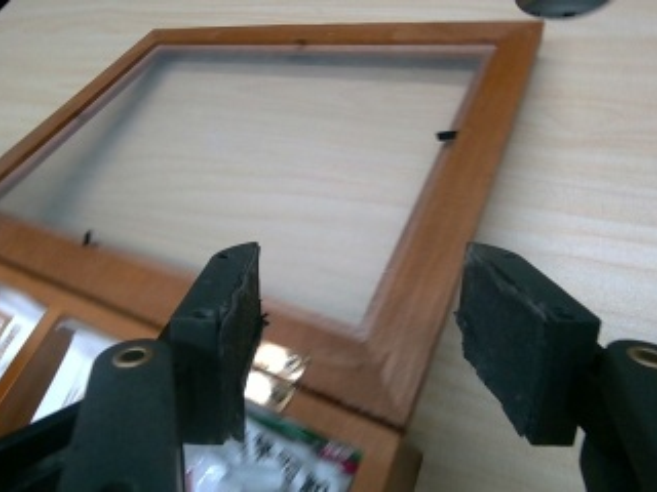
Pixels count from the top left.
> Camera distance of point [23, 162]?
Around 24.1 centimeters.
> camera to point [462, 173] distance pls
Around 15.6 centimeters.
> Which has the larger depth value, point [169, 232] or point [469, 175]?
Point [169, 232].
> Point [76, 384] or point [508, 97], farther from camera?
Point [508, 97].
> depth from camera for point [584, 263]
Around 16.3 centimeters.
